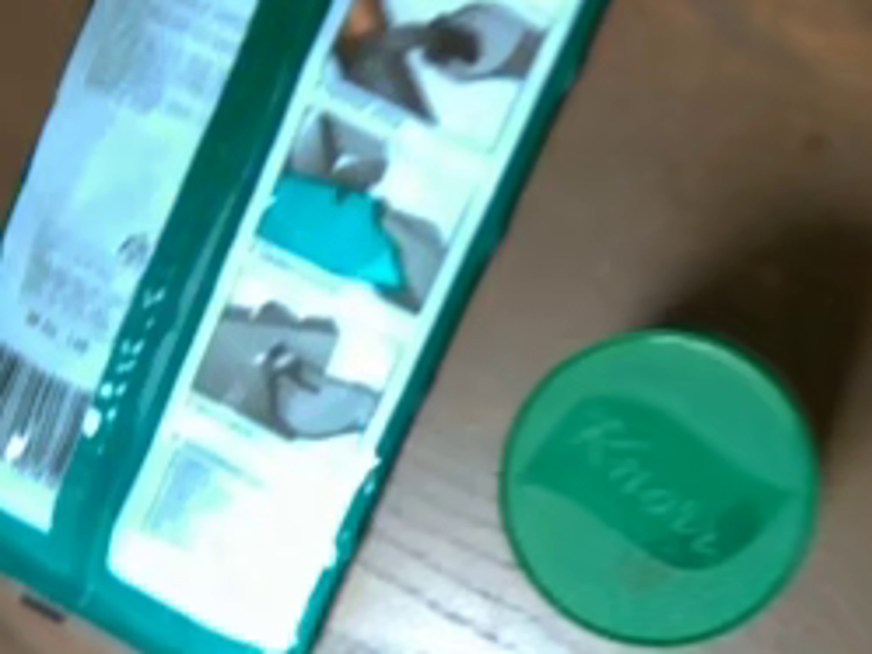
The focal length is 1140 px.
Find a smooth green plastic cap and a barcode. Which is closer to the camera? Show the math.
Smooth green plastic cap: at (660, 466), depth ~ 23.1 cm
Barcode: at (29, 410), depth ~ 32.9 cm
Depths: 23.1 < 32.9
Answer: smooth green plastic cap
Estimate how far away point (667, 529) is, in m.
0.232
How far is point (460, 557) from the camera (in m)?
0.328
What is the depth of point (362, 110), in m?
0.302
